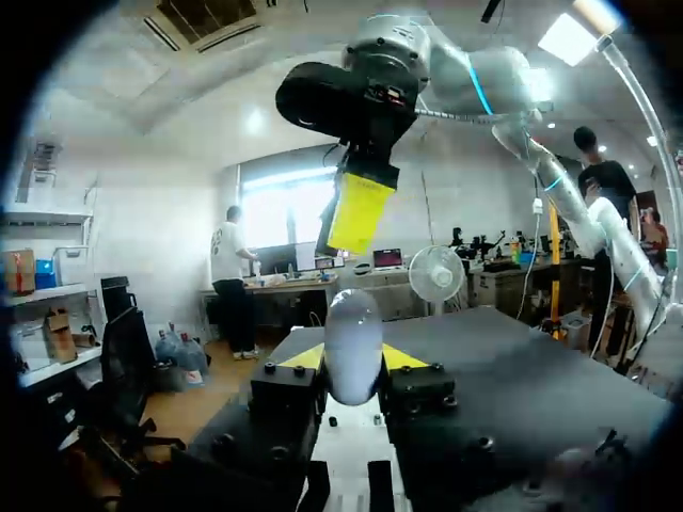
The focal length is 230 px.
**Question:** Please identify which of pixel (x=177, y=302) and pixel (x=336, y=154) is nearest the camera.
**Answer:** pixel (x=177, y=302)

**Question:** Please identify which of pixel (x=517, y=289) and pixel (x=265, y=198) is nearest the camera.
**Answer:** pixel (x=517, y=289)

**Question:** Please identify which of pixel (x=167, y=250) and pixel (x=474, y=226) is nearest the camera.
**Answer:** pixel (x=167, y=250)

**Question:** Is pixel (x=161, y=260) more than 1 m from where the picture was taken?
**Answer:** Yes

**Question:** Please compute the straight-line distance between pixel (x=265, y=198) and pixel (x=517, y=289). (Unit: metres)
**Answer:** 3.21

